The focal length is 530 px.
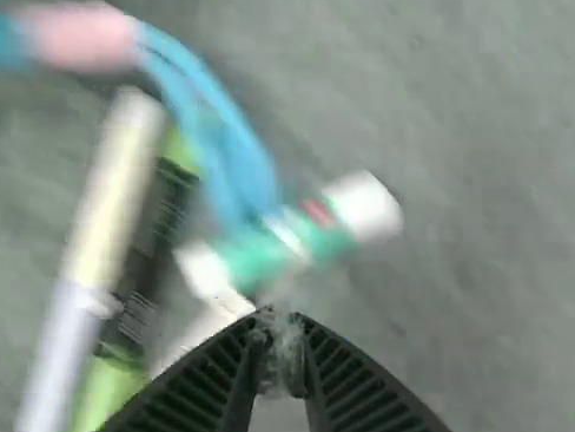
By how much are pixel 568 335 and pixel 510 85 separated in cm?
11.8

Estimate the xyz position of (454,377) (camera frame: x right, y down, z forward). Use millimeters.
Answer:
(71, 68, 219)

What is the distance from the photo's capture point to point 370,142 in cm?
22.4

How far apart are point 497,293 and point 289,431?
0.353 ft

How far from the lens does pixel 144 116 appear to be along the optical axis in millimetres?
201

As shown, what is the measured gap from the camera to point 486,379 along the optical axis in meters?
0.222

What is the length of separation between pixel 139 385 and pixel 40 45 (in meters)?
0.118

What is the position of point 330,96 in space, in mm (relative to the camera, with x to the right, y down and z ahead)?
(18, -50, 223)

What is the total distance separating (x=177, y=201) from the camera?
0.204 metres

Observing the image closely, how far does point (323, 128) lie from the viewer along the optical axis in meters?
0.221

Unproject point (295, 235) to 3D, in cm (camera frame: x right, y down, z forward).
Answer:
(0.3, 0.7, 19.4)

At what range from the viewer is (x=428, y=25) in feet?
0.779

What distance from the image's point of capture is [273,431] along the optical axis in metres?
0.202

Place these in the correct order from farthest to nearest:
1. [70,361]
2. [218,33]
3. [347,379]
[218,33] → [70,361] → [347,379]

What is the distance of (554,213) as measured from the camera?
23.9cm

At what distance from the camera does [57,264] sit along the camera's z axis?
0.194 m

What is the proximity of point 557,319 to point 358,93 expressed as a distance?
0.135 m

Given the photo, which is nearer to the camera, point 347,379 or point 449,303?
point 347,379

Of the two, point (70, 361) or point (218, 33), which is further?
point (218, 33)

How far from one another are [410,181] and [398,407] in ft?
0.470

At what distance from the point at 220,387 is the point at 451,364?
0.144 meters

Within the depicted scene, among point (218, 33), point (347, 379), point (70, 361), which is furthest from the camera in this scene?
point (218, 33)
